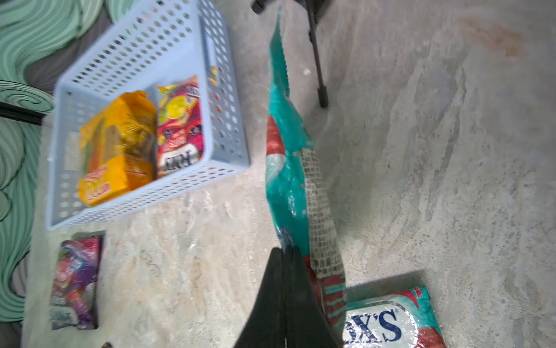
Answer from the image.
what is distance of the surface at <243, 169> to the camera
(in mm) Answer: 259 mm.
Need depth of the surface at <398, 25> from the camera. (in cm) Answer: 22 cm.
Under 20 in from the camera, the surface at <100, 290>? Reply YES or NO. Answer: YES.
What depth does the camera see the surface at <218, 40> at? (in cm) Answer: 28 cm.
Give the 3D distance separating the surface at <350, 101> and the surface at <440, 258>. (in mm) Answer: 167 mm.
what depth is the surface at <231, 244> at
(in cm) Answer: 25 cm.
